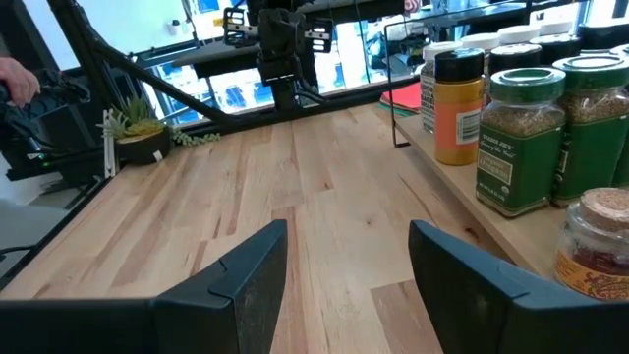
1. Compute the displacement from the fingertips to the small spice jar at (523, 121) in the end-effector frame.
The fingertips need to go 129 millimetres to the right, 17 millimetres up and 120 millimetres forward.
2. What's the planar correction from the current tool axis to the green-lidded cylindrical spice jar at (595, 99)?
Move the gripper 175 millimetres to the right and 31 millimetres up.
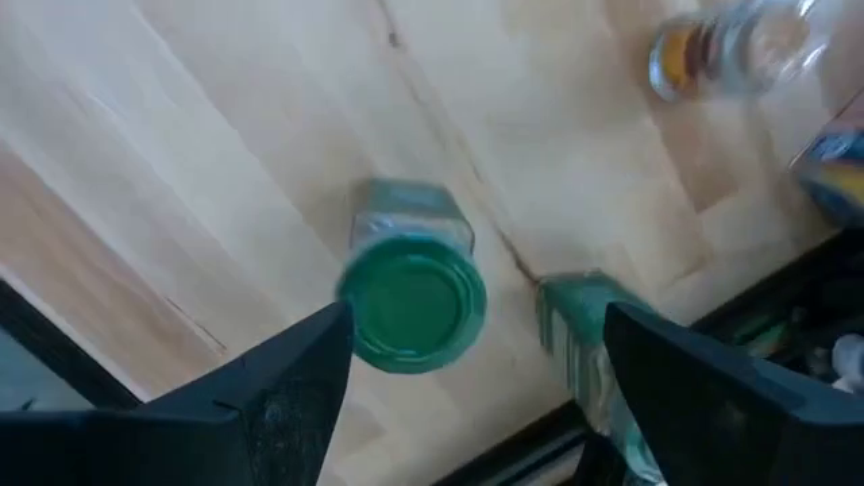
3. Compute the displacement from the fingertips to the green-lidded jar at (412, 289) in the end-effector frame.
The fingertips need to go 18 millimetres to the left, 0 millimetres up and 16 millimetres forward.
